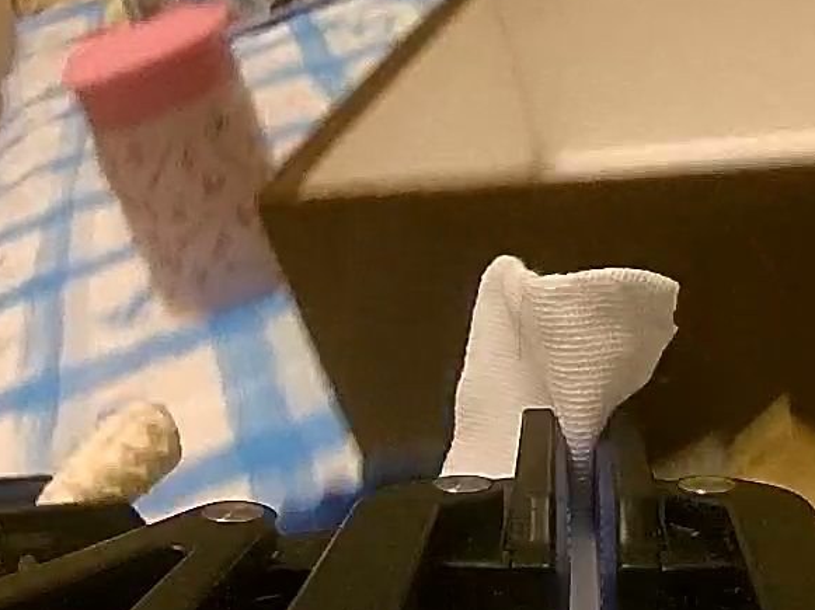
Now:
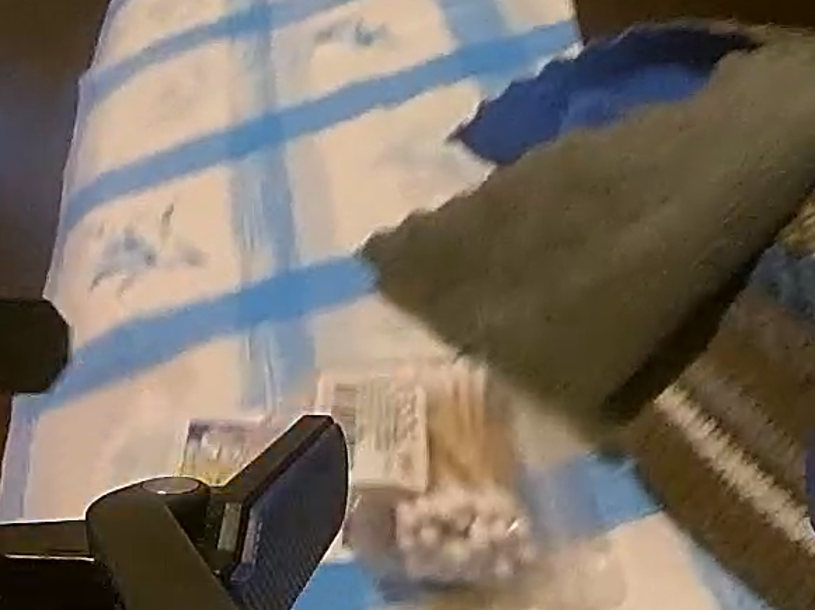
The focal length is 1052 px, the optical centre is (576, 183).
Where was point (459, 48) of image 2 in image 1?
[236, 439]
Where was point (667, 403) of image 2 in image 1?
out of view
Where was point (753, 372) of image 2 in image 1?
out of view
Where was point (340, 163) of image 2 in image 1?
hidden
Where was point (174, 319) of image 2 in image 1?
out of view
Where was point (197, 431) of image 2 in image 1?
out of view
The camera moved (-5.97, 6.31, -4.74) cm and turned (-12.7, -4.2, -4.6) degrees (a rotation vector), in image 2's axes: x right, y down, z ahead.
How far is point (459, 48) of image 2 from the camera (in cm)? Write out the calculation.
Match in image 1: (236, 439)
Lens distortion: too large to triangulate
Estimated depth ≈ 47.7 cm
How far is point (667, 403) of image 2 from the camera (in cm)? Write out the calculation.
Match in image 1: out of view, so can't triangulate
Estimated depth ≈ 27.1 cm
